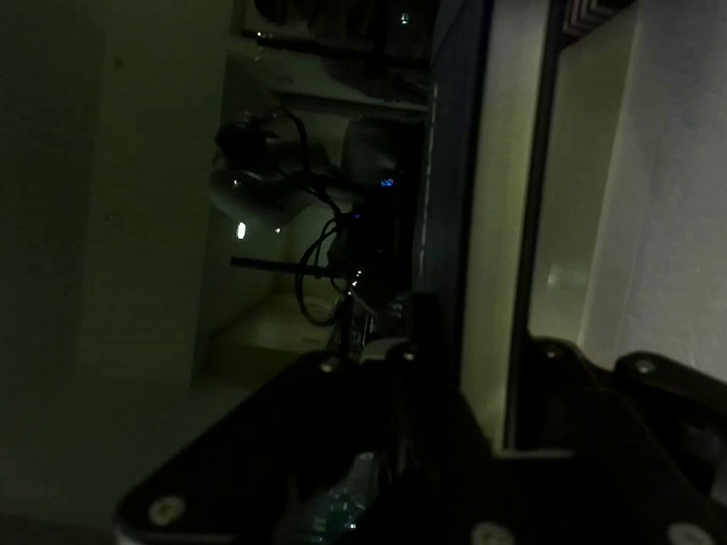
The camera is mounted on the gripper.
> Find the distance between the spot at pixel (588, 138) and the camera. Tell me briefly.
About 0.3 m.
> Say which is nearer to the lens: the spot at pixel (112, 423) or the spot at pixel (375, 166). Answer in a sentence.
The spot at pixel (375, 166) is closer to the camera.
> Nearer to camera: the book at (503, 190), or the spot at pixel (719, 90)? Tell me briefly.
Looks like the book at (503, 190).
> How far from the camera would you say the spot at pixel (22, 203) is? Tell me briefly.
Somewhere near 3.5 m.
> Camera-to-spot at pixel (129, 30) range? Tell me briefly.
Looks like 4.0 m.
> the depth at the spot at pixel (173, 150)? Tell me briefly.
Close to 4.1 m.
